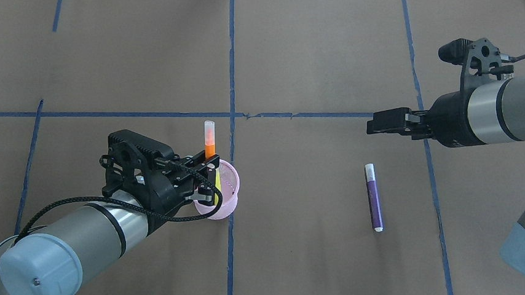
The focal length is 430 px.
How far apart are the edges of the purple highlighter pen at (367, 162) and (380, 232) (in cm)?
13.8
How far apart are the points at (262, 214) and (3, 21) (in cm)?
73.2
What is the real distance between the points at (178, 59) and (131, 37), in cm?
12.7
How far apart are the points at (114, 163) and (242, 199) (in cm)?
36.0
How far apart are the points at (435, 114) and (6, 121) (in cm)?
80.8
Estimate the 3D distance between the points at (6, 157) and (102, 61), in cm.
27.9
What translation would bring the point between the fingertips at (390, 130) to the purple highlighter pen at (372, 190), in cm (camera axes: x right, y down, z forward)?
1.2, 10.6, 13.0
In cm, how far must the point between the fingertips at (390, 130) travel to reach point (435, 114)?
13.3
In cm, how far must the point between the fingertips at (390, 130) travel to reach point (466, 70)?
17.8
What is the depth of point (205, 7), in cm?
99.3
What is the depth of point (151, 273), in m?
0.781
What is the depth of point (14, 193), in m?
0.829
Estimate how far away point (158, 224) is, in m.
0.543
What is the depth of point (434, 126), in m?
0.574
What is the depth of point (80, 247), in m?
0.445
